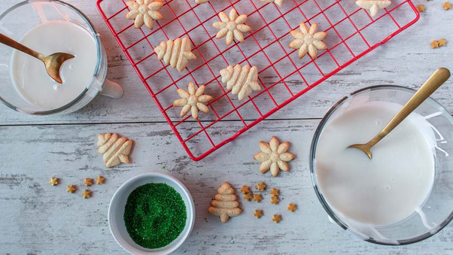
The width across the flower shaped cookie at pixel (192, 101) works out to 39 mm.
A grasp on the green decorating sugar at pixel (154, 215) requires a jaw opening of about 62 mm.
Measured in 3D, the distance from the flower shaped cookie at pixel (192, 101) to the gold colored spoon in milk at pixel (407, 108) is 204 mm.
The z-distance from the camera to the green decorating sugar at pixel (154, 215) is 622 mm.
